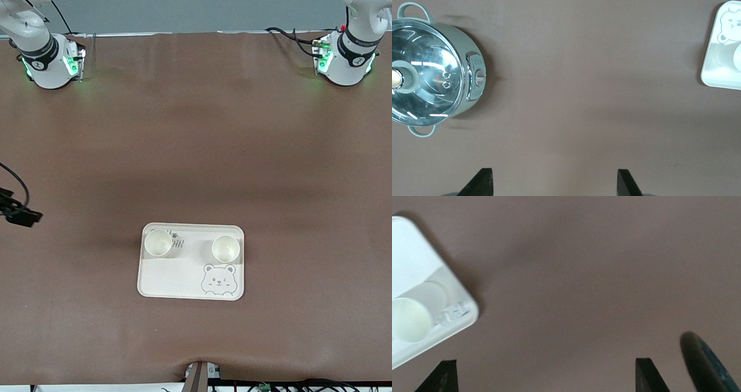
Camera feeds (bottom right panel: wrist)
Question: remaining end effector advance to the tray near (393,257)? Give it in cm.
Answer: About 33.7 cm.

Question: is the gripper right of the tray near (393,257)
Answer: Yes.

